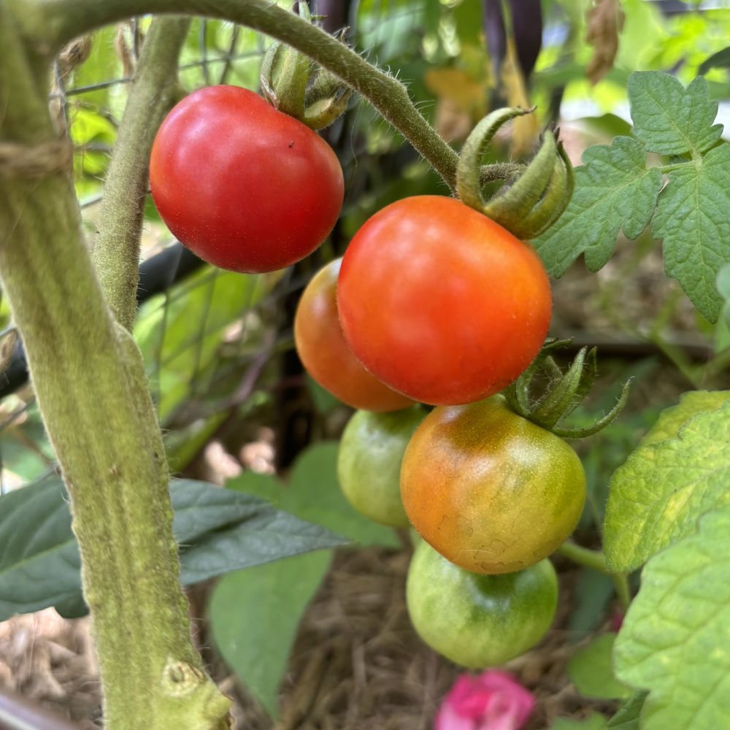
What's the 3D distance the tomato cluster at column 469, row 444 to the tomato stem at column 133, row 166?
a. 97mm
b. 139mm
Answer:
a
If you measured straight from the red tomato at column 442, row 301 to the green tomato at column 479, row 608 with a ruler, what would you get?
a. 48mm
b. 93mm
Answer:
b
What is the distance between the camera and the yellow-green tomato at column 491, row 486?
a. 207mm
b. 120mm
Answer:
a
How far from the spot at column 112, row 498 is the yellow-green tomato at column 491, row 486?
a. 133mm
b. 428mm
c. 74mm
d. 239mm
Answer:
c
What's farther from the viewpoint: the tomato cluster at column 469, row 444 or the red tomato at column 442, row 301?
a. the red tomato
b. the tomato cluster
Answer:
b
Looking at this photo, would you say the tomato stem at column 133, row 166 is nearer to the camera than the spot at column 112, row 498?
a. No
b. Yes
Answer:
a
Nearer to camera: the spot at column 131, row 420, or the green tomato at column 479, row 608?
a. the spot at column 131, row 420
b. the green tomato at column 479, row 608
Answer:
a
